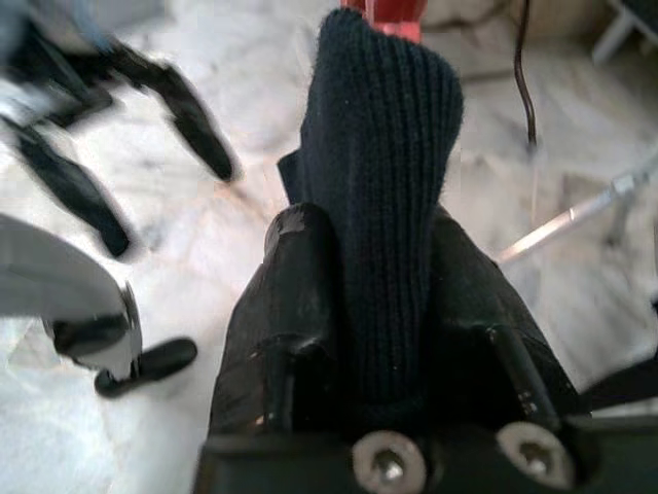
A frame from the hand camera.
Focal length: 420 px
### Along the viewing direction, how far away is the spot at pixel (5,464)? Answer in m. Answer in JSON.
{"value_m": 0.757}

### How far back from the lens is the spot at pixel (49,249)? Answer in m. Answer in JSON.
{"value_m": 0.382}

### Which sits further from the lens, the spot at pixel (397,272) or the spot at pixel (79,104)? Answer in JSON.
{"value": "spot at pixel (79,104)"}

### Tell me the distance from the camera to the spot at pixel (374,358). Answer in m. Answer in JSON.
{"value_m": 0.062}

